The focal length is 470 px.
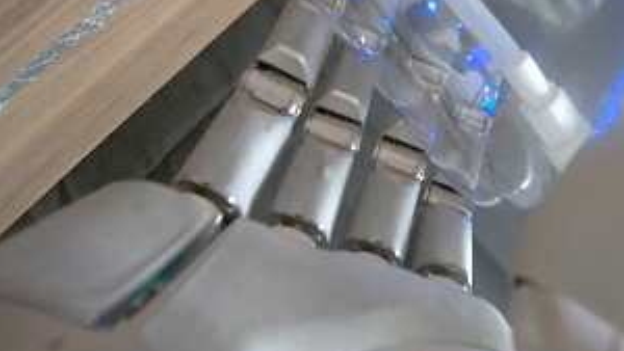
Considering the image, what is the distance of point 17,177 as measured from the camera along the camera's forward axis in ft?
1.316

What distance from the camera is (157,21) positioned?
33.7 centimetres

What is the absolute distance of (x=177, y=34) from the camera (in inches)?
15.88

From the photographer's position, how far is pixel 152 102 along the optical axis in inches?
20.21

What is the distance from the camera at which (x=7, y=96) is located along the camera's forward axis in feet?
0.881

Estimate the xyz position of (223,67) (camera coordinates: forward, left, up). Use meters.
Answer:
(0.519, 0.089, 0.108)

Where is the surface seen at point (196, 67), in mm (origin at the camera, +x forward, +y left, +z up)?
(514, 115, 106)

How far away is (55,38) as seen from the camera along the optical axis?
0.251 metres

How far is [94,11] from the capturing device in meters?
0.257

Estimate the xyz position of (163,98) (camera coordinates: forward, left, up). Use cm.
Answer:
(51.4, 14.7, 7.5)

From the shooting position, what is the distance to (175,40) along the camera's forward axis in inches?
16.11

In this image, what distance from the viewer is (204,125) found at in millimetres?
523
